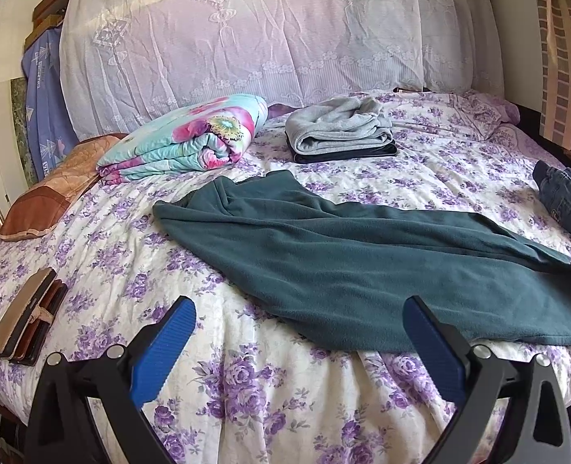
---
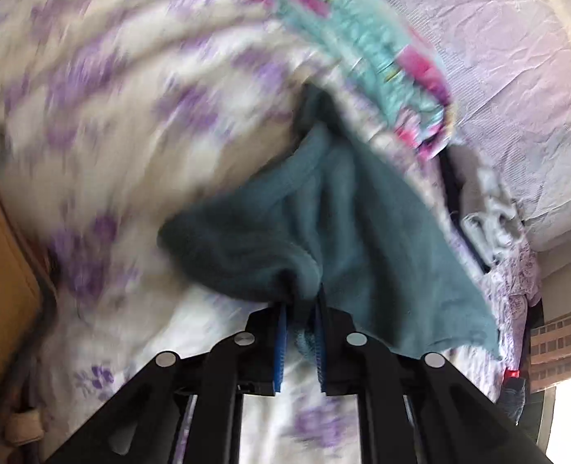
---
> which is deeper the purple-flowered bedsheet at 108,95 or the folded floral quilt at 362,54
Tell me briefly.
The folded floral quilt.
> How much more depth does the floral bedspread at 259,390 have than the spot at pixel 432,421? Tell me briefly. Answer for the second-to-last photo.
By about 0.047 m.
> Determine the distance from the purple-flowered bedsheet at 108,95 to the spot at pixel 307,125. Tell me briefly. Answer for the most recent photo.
My estimate is 0.146 m.
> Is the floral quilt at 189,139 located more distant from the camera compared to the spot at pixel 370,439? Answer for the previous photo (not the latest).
Yes.
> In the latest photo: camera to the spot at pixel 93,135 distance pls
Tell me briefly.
Approximately 0.092 m.
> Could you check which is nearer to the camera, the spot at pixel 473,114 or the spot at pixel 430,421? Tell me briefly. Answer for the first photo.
The spot at pixel 430,421 is closer.
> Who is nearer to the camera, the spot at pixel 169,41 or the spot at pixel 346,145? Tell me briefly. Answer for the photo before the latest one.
The closer one is the spot at pixel 346,145.
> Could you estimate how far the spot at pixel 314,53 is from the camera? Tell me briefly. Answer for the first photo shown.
Somewhere near 0.699 m.
